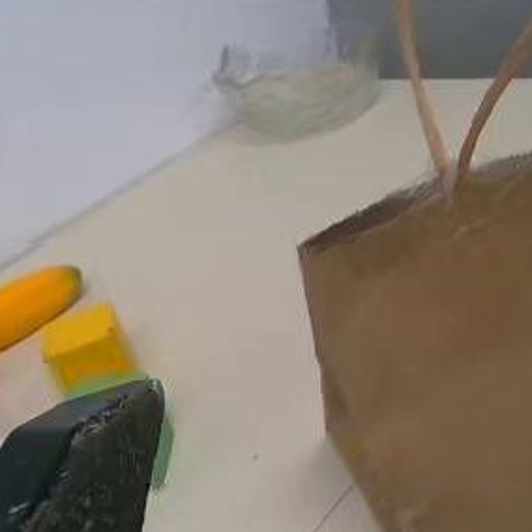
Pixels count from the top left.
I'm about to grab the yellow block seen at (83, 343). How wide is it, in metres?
About 0.044 m
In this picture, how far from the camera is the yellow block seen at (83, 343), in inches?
About 15.8 in
